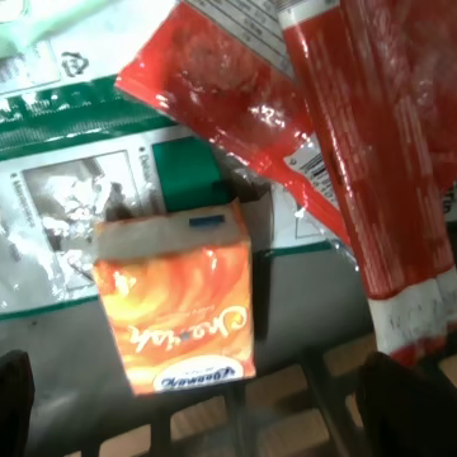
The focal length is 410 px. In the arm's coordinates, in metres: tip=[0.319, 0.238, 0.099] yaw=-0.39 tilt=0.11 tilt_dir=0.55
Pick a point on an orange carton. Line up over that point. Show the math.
Orange carton: pixel (173, 264)
Going straight down, the gripper lands at: (181, 290)
Gap right in the image ≈ -0.002 m
Gap up in the image ≈ 0.009 m
Image right, in the arm's axes = (cos(yaw), sin(yaw)) = (cos(-0.39), sin(-0.39)) = (0.925, -0.380)
Image up, in the arm's axes = (-sin(yaw), cos(yaw)) = (0.380, 0.925)
Move = gap right · image right + gap up · image up = -0.002 · (0.925, -0.380) + 0.009 · (0.380, 0.925) = (0.002, 0.009) m
New position = tip + move = (0.319, 0.238) + (0.002, 0.009) = (0.321, 0.247) m
Distance to move = √(0.002² + 0.009²) = 0.009 m
Already lined up (within 0.02 m)? 0.009 < 0.02, so yes
